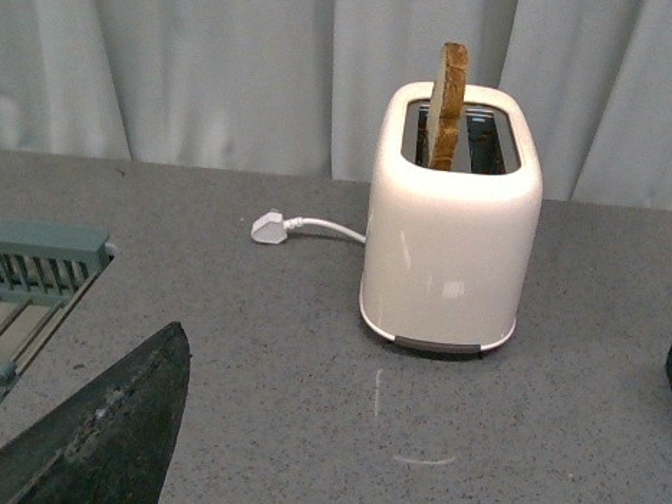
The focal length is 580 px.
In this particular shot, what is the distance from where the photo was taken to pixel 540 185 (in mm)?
419

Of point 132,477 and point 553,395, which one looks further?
point 553,395

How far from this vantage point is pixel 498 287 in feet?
1.441

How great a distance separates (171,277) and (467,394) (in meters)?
0.307

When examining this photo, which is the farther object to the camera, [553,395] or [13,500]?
[553,395]

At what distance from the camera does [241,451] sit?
41.2 cm

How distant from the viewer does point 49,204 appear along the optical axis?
2.275 feet

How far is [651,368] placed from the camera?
480 millimetres

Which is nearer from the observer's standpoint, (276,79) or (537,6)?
(537,6)

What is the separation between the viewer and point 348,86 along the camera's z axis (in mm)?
674

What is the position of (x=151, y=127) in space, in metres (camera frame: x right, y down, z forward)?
(-0.242, -0.165, 0.765)

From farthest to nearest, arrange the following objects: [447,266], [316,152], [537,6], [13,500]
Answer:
[316,152] → [537,6] → [447,266] → [13,500]

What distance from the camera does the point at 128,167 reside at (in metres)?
0.774

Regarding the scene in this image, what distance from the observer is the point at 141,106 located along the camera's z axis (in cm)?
75.0

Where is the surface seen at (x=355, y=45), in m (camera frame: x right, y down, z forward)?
(0.022, -0.234, 0.644)

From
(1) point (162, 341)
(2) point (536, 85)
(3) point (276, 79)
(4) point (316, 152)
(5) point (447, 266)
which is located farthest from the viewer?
(4) point (316, 152)

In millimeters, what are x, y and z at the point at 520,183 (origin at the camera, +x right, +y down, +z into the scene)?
(133, -50, 406)

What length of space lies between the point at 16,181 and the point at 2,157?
8.7 centimetres

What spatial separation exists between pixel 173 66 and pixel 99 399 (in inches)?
27.65

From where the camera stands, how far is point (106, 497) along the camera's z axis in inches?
3.03

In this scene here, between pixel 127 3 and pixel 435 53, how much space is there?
364mm

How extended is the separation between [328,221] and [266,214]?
9.1 centimetres

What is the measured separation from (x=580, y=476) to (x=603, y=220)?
1.248 feet
